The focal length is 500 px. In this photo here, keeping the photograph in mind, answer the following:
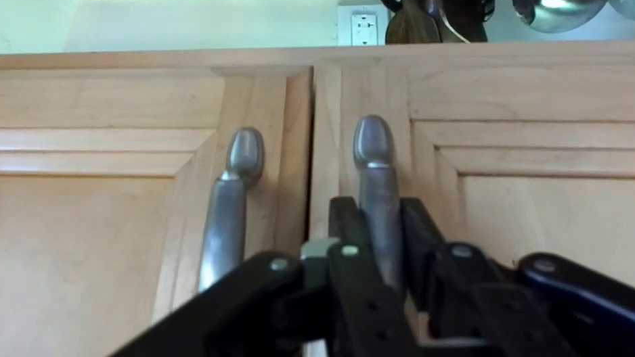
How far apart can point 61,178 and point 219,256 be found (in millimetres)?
103

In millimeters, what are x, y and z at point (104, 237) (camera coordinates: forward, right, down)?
(204, -90, 25)

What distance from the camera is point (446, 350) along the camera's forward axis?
0.095m

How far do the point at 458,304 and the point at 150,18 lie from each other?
712mm

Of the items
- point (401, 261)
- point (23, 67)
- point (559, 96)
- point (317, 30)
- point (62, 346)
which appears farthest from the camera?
point (317, 30)

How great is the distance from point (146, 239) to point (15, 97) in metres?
0.100

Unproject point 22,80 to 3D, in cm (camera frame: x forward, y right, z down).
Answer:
(23.3, -14.3, -4.8)

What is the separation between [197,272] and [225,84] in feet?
0.285

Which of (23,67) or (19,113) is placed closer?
(19,113)

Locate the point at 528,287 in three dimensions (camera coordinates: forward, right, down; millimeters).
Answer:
(121, 50, 26)

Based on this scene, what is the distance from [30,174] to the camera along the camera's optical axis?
0.721 feet

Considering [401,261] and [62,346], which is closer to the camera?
[401,261]

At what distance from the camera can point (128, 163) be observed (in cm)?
21.5

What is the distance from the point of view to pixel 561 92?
216 mm

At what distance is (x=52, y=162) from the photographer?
219 millimetres

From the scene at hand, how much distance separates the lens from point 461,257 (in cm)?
12.7

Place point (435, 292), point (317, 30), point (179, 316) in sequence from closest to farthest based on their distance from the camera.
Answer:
point (179, 316), point (435, 292), point (317, 30)

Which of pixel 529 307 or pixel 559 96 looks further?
pixel 559 96

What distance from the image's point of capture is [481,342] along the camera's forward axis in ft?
0.318

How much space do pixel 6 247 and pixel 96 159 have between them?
0.052 m

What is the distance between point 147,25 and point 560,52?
620 mm

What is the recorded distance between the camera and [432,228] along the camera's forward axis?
146 mm

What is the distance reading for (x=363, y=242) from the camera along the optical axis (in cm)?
13.5
